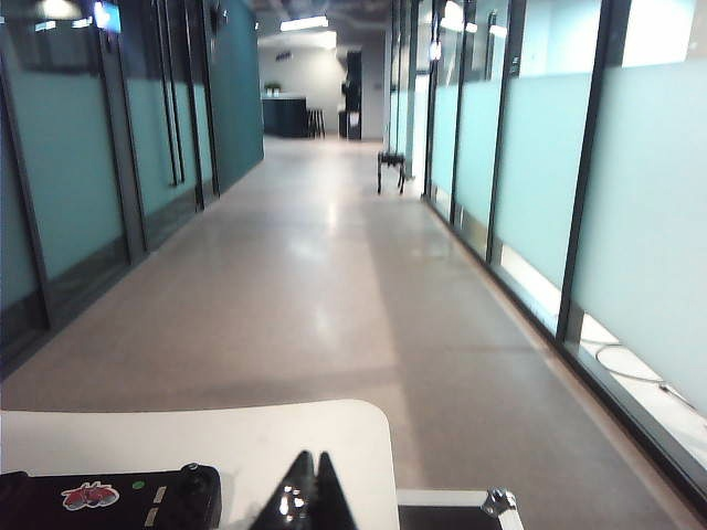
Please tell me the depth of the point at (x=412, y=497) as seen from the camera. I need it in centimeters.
74.0 cm.
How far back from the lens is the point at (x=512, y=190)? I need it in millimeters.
2754 mm.
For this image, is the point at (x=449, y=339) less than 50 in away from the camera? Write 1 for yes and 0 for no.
0
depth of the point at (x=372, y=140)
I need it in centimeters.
637.8 cm.
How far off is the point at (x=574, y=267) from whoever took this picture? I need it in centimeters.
205.2 cm.
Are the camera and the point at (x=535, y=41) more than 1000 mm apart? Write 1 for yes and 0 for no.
1
